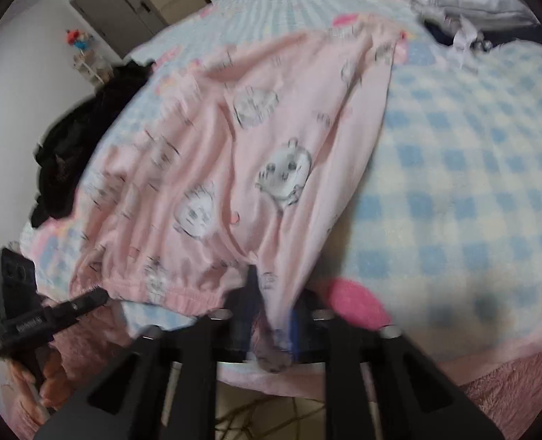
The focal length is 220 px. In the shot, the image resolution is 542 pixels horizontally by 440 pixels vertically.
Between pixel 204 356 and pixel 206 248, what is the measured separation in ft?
0.263

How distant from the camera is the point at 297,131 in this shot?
5.43 inches

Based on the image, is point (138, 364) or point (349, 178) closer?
point (138, 364)

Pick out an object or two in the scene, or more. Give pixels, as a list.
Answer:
- blanket (468, 161)
- black garment (71, 153)

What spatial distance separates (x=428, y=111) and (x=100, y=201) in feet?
1.078

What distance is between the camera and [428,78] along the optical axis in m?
0.117

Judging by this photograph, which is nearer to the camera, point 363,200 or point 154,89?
point 363,200

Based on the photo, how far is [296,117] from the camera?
14.4 cm

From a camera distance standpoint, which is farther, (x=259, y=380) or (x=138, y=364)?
(x=259, y=380)

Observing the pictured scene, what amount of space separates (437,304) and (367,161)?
3.45 inches

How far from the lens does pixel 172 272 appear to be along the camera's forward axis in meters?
0.138

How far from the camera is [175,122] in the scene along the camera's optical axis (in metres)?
0.193

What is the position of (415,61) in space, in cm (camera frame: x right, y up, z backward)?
(12.8, 13.7, -12.5)

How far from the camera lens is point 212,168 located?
0.158 m

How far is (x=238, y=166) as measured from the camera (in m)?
0.148

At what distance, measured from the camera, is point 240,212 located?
12.8cm

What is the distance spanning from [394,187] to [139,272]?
189 mm

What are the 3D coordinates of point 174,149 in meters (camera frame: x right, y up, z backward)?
(-0.089, 0.064, -0.184)
